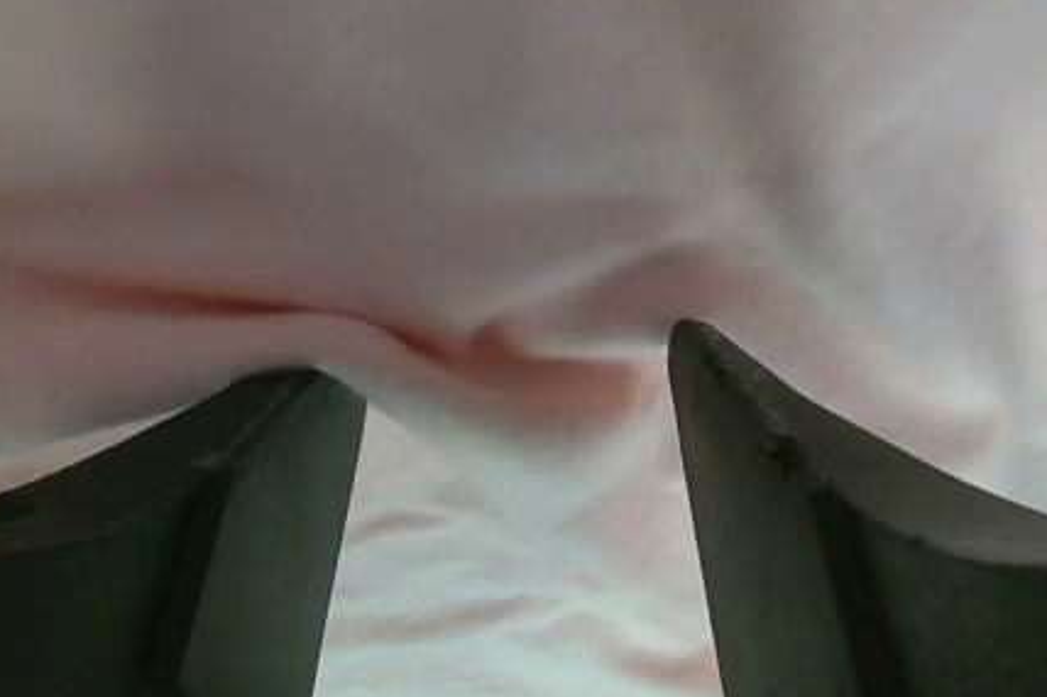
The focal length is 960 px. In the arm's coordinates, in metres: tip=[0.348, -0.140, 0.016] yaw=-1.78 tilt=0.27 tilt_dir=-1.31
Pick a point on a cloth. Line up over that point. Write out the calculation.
Cloth: at (421, 11)
Spot straight below the gripper: (515, 340)
Error right in the picture ~ -0.011 m
Error up in the picture ~ 0.058 m
Picture right, in the arm's axes = (cos(yaw), sin(yaw)) = (cos(-1.78), sin(-1.78)) = (-0.208, -0.978)
Picture up, in the arm's axes = (-sin(yaw), cos(yaw)) = (0.978, -0.208)
Move = error right * picture right + error up * picture up = -0.011 * (-0.208, -0.978) + 0.058 * (0.978, -0.208) = (0.059, -0.001) m
New position = tip + move = (0.348, -0.140) + (0.059, -0.001) = (0.407, -0.141) m
Distance to move = sqrt(0.059**2 + (-0.001)**2) = 0.059 m
Lined up to begin with (within 0.02 m)? 0.059 >= 0.02, so no
